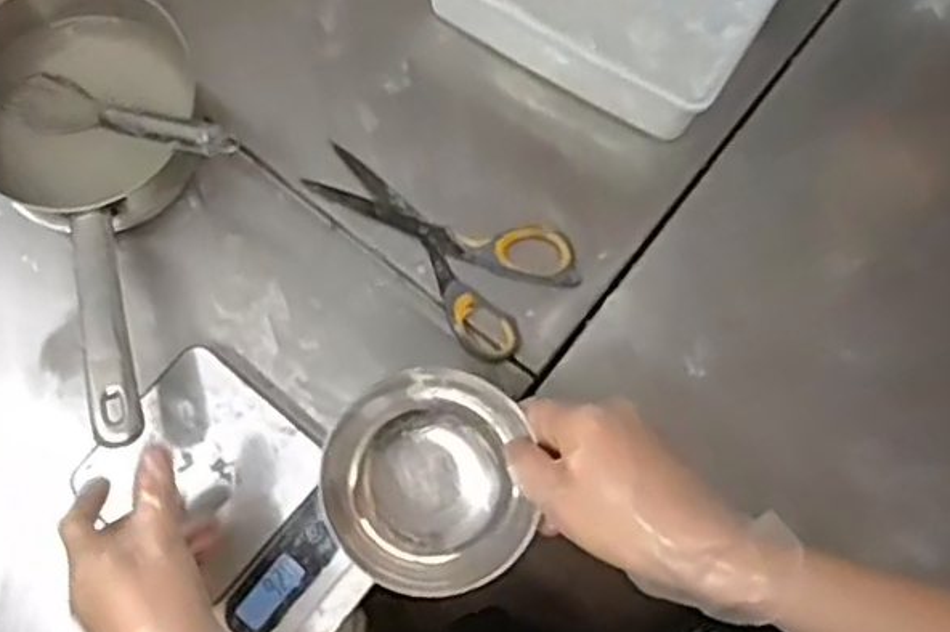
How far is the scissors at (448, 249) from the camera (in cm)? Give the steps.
Edge pixels: (306, 182), (518, 355)
Real size across the view ≈ 19.0 cm
Size in pixels = √((518 − 306)² + (355 − 182)²) = 274 px
Focal length ≈ 990 px
Distance = focal length × real size ÷ size in pixels = 990 × 19.0 ÷ 274 = 68.6 cm
